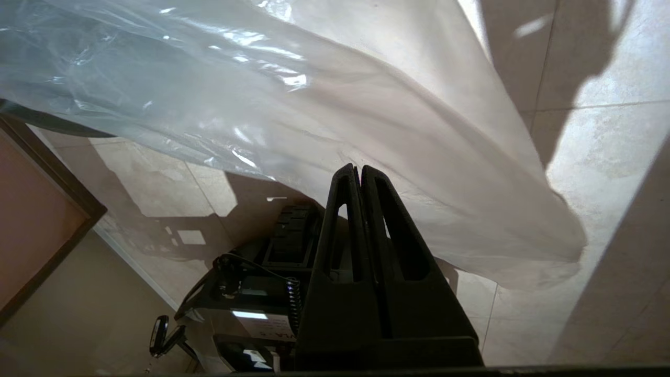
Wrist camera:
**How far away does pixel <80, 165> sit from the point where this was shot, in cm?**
about 72.9 cm

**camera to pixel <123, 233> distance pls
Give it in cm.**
about 88.9 cm

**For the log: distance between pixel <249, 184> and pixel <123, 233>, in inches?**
about 18.0 in

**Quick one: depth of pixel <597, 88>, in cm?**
about 43.9 cm

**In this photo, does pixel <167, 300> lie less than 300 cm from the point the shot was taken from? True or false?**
true

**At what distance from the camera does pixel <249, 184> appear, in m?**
about 0.679 m

